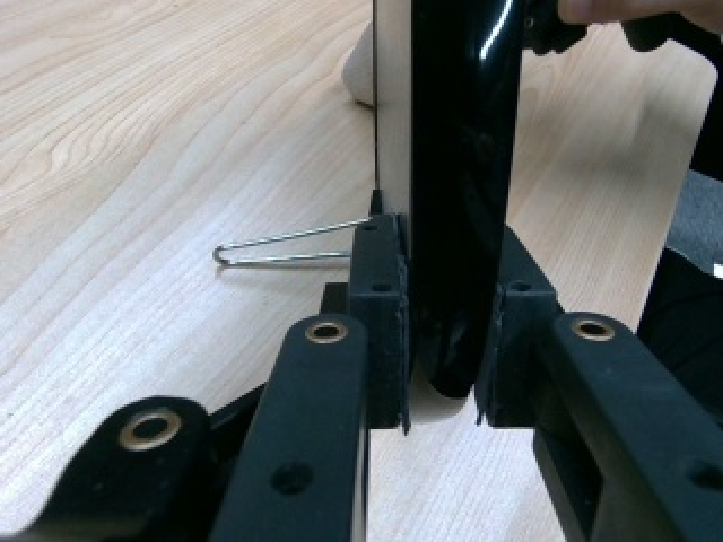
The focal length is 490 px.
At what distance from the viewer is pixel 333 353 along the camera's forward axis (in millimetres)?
72

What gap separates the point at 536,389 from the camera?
0.270 feet

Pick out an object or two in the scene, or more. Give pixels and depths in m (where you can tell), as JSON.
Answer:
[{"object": "upright plate", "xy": [459, 136], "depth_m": 0.073}, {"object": "bent metal wire", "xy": [290, 240]}]

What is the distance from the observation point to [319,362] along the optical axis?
0.231ft

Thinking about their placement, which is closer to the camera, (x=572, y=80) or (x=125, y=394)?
(x=125, y=394)

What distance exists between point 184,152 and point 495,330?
216 millimetres

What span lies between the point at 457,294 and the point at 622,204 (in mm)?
253

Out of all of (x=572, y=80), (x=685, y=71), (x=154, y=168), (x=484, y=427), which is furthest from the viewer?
(x=685, y=71)

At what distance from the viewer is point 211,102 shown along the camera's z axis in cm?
27.8

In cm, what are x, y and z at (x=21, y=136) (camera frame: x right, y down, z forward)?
(-16.2, -6.4, 24.4)

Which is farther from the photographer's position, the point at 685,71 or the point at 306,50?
the point at 685,71

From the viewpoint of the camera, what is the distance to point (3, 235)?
0.700ft

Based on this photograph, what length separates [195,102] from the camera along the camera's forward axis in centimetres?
27.5

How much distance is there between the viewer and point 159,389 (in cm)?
18.8

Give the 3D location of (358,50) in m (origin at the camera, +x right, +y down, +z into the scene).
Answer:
(-0.001, -0.128, 0.283)

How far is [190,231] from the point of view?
22.9 centimetres

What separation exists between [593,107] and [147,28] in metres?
0.299

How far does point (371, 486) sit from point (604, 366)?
134 mm
